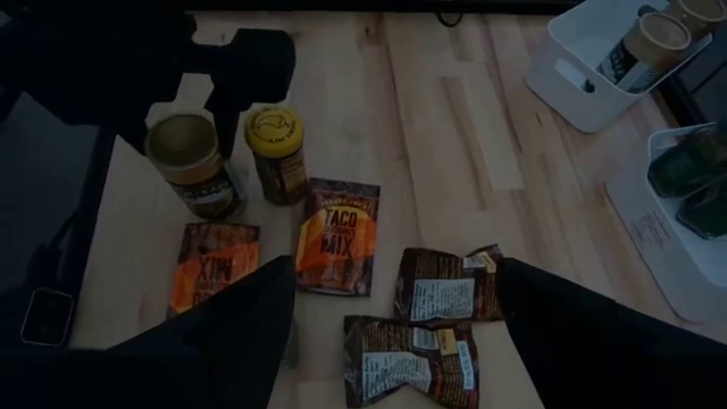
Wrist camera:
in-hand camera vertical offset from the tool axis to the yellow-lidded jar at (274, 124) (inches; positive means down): -0.4
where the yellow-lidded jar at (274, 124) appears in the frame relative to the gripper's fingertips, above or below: above
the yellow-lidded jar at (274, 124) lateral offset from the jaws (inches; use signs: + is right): -3.5
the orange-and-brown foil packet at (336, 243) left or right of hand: left
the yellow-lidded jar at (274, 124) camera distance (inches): 12.3
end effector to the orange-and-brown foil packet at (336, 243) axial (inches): 9.4
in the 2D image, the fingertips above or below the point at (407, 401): above
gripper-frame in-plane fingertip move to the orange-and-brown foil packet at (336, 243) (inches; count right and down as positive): (-1.6, 4.4)
